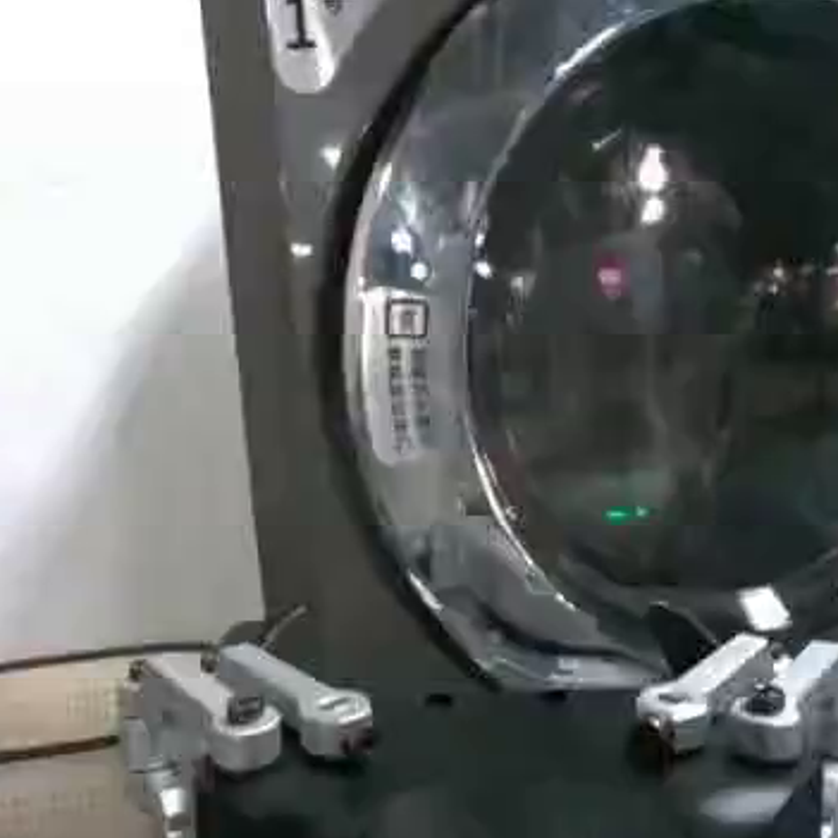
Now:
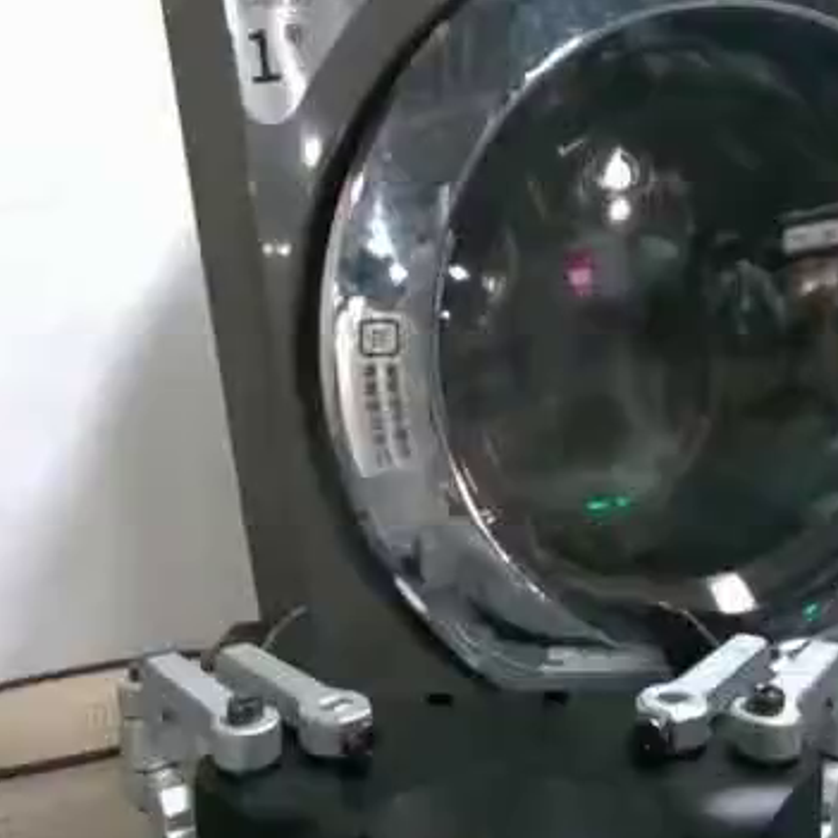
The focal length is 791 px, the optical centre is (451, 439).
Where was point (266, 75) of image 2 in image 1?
[301, 41]
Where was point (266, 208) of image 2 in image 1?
[294, 185]
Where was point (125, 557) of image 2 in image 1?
[126, 547]
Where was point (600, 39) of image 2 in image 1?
[650, 26]
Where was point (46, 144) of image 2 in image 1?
[71, 126]
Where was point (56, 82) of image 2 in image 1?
[85, 65]
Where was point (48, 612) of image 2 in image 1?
[45, 598]
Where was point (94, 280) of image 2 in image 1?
[111, 265]
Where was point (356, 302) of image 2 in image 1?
[383, 285]
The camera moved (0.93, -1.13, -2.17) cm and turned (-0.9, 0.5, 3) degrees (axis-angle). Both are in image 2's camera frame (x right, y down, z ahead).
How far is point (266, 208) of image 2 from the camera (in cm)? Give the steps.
In image 1: (294, 185)
Lens distortion: small
Without the rotation = (294, 185) rotated by (0.9, -0.5, -3) degrees = (272, 180)
Disparity in y = 180 - 208 = -28 px
Pixels from centre = 180 - 439 = -259 px
Depth = (focal length · move down - pixels from centre · move ahead) / disparity = (791 · (-1.13) - (-259) · (-2.17)) / (-28) = (-893.83 - 562.03) / (-28) = -1455.86 / (-28) = 52.0 cm
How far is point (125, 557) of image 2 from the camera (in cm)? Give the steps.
In image 1: (126, 547)
Lens distortion: small
Without the rotation = (126, 547) rotated by (0.9, -0.5, -3) degrees = (124, 552)
Disparity in y = 552 - 557 = -5 px, too small to triangulate
Estimated depth ≈ 129.7 cm
